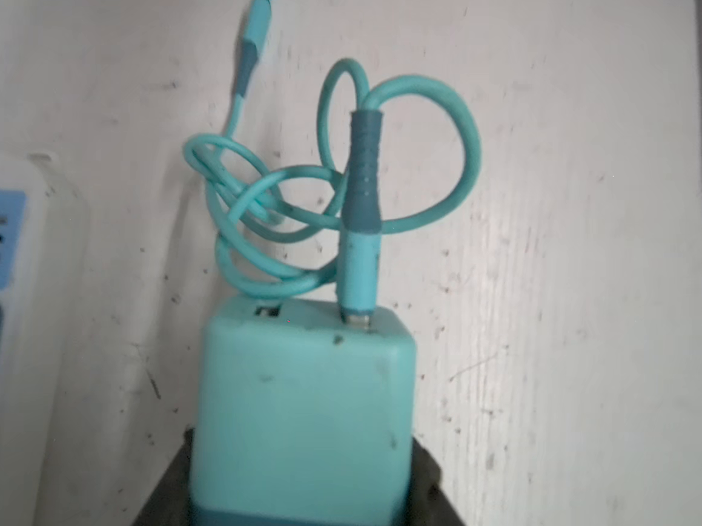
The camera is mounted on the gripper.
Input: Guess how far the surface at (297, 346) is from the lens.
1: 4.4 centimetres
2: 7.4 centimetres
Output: 2
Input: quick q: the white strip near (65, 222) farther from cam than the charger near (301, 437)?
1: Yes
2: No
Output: 1
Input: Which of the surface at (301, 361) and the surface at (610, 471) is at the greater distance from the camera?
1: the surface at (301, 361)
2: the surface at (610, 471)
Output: 2
